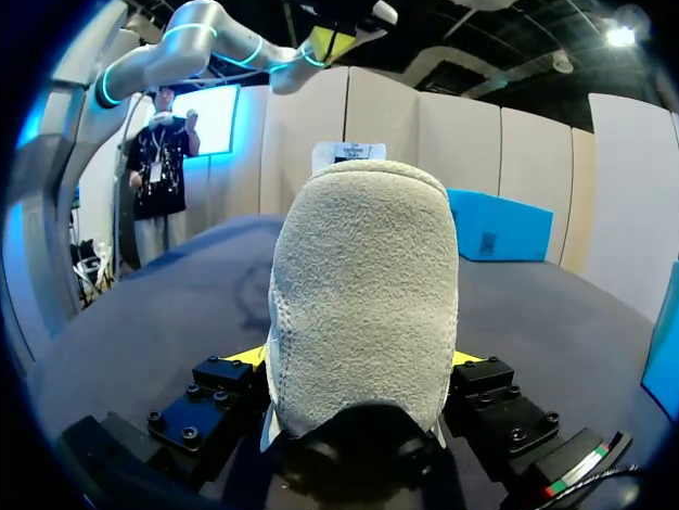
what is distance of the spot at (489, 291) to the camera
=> 10.9 inches.
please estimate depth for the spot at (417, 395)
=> 2.5 inches.
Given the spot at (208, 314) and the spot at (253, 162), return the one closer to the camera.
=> The spot at (208, 314).
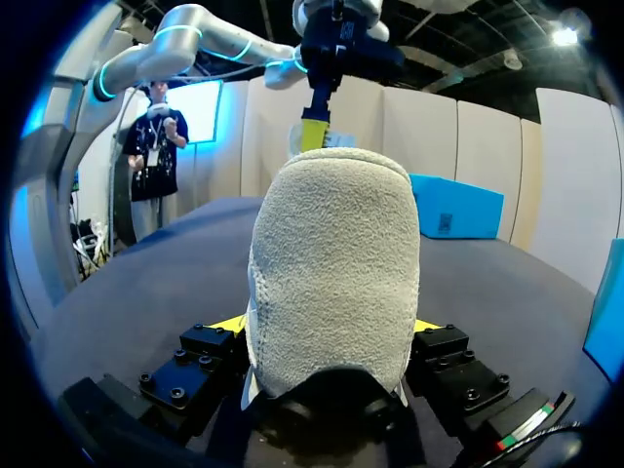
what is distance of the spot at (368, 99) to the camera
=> 62.3 inches.
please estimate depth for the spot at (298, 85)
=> 54.9 inches.
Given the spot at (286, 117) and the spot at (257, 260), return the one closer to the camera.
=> The spot at (257, 260).
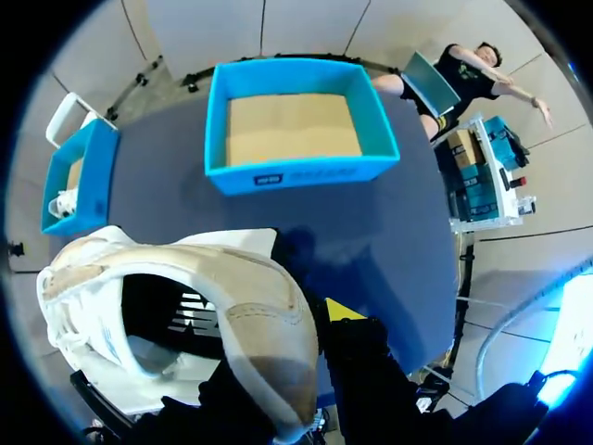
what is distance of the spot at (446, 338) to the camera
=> 20.0 inches.
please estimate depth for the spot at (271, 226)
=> 17.0 inches.
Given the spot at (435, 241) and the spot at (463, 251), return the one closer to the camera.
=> The spot at (435, 241).
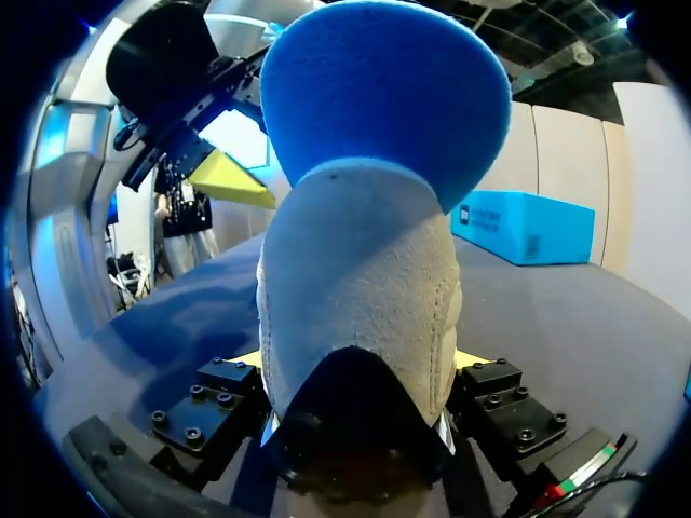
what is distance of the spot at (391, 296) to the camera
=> 2.4 inches.
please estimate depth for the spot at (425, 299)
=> 2.5 inches.
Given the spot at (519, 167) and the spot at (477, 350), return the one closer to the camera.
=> The spot at (477, 350).
